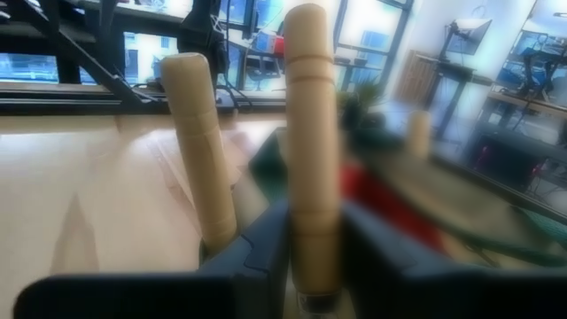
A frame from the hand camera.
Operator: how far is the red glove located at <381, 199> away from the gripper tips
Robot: 0.094 m
